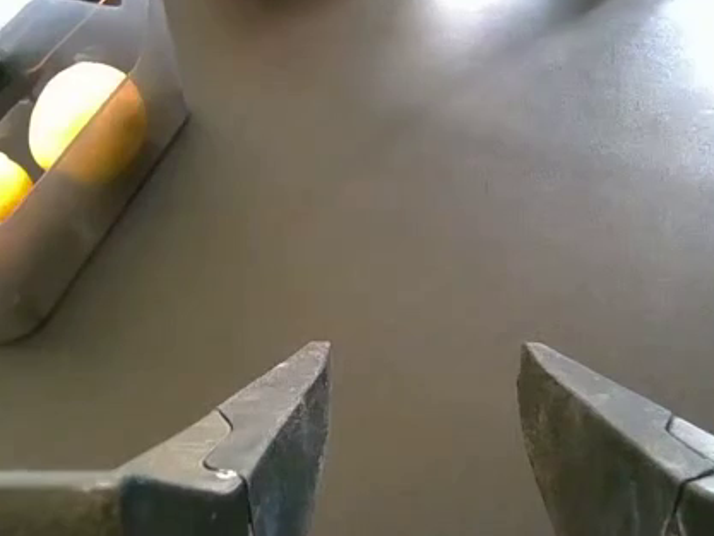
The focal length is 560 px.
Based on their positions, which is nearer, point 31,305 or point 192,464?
point 192,464

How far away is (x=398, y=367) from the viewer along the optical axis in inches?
9.60

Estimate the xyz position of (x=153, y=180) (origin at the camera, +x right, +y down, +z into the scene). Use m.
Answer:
(-0.113, -0.048, 0.312)

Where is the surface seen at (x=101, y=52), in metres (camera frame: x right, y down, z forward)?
(-0.152, -0.129, 0.336)

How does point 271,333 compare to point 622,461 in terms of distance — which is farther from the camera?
point 271,333

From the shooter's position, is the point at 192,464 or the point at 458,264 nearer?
the point at 192,464

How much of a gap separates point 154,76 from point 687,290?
283mm

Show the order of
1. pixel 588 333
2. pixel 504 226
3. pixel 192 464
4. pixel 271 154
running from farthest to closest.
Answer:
pixel 271 154 → pixel 504 226 → pixel 588 333 → pixel 192 464

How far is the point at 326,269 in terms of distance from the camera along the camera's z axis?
273mm

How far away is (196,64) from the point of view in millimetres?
364

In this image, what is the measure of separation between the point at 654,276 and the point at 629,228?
0.03 meters

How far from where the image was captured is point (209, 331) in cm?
26.0

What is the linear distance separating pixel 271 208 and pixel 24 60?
200mm

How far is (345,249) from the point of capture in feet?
0.92

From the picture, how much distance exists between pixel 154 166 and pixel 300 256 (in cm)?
10.7

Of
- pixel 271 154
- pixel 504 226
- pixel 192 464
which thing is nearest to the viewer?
pixel 192 464

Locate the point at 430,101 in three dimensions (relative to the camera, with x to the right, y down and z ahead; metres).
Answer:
(0.044, -0.099, 0.331)

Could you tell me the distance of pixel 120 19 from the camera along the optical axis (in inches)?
12.18

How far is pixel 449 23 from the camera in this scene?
370mm

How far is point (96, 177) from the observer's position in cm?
26.9

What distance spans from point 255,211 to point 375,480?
0.493 feet

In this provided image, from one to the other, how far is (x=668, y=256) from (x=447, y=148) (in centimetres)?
12.7

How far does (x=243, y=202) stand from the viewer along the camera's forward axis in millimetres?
299
